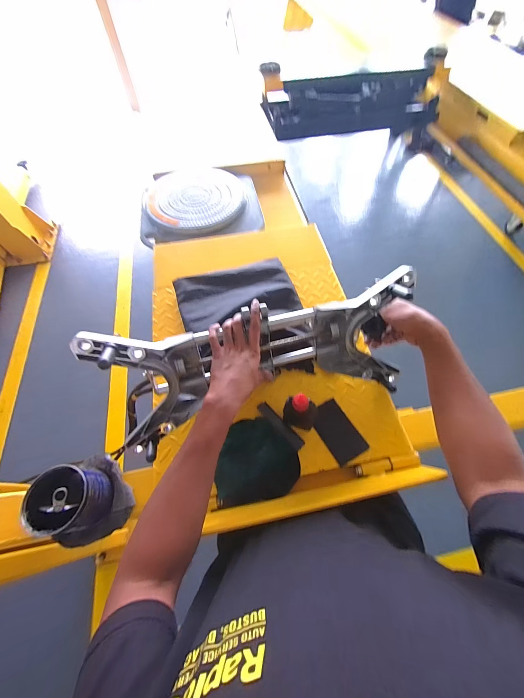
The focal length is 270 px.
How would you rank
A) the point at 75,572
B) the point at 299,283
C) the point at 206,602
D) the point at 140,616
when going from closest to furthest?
the point at 140,616 → the point at 206,602 → the point at 299,283 → the point at 75,572

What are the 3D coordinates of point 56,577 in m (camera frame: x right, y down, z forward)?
(-0.954, 1.062, 1.263)

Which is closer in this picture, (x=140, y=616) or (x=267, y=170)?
(x=140, y=616)

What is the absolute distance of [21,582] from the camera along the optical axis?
4.019ft

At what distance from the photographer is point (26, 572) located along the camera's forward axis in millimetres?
700

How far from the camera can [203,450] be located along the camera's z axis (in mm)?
387

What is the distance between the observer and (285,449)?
51.8 centimetres

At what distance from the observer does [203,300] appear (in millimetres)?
671

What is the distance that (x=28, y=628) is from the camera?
3.902 ft

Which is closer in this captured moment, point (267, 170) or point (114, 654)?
point (114, 654)

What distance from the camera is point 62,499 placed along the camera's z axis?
1.471ft

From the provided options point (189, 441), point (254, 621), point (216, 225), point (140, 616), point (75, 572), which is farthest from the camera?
point (75, 572)

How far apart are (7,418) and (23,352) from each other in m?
0.454

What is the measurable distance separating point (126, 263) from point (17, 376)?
3.527 feet

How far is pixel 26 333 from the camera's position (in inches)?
74.61

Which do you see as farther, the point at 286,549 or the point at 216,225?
the point at 216,225

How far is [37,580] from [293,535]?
1.576 m

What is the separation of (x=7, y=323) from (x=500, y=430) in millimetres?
2863

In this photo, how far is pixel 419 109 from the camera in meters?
1.467

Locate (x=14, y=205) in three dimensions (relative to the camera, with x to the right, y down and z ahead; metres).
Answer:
(-1.798, -1.037, 1.969)

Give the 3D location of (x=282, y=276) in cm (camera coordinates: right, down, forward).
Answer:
(5.2, -18.8, 70.1)

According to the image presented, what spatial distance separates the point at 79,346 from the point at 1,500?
0.366 metres

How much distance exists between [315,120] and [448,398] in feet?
5.335
